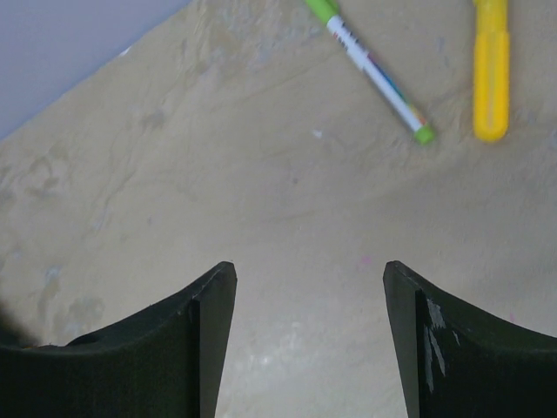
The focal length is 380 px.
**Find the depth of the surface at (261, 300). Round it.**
approximately 0.25 metres

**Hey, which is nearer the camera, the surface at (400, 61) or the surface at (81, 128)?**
the surface at (400, 61)

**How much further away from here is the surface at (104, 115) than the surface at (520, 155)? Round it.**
approximately 0.13 metres

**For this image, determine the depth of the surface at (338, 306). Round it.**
approximately 0.23 metres

